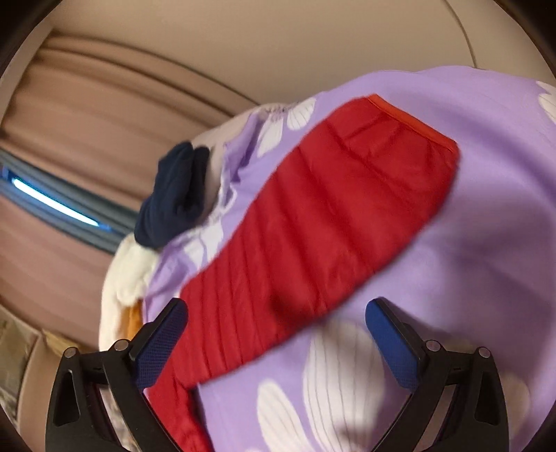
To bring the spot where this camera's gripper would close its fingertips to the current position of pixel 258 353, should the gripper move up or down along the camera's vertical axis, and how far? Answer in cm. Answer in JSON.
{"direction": "down", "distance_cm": 5.5}

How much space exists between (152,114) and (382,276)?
3.939 ft

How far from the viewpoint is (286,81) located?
2.395 feet

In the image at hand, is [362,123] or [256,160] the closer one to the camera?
[362,123]

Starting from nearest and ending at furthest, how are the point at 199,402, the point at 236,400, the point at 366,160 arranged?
the point at 366,160 → the point at 236,400 → the point at 199,402

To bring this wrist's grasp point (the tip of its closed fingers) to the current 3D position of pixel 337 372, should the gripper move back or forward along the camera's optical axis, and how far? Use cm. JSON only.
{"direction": "back", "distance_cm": 2.4}

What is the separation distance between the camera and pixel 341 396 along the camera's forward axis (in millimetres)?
96

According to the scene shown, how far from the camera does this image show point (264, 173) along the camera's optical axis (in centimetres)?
28.2

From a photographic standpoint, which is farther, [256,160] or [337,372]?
[256,160]

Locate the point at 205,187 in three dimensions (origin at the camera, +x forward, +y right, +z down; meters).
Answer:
(0.402, -0.143, -0.101)

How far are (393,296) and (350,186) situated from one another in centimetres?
7.8

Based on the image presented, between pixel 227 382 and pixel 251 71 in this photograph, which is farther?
pixel 251 71

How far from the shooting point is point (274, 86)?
2.627 feet

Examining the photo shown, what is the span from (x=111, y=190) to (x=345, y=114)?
3.990ft

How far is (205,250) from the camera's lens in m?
0.369

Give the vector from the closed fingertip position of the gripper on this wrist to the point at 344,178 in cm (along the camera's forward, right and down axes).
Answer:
(1.6, 4.7, -8.0)

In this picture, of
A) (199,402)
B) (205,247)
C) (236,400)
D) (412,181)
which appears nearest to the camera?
(412,181)

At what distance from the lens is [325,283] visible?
12.8 cm

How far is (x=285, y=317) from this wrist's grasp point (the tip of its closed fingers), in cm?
2.3

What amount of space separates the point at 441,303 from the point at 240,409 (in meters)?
0.191

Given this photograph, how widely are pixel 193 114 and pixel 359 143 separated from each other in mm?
1111

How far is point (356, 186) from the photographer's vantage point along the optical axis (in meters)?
0.134

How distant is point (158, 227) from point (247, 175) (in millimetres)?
236

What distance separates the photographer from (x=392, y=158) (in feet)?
0.390

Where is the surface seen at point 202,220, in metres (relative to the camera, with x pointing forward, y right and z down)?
(0.390, -0.144, -0.035)

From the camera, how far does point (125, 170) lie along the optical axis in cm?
89.1

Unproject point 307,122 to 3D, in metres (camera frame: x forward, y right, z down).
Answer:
(0.242, 0.037, -0.147)
